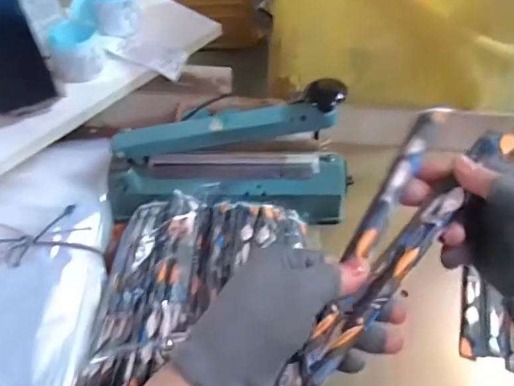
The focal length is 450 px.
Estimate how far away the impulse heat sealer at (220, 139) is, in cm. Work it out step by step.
Edges: (111, 165), (346, 167)
Actual size ≈ 28.5 cm
Size in pixels = √((346 - 111)² + (167 - 165)²) = 235 px
Distance from the camera = focal length × actual size / size in pixels = 450 × 28.5 / 235 = 54.6 cm
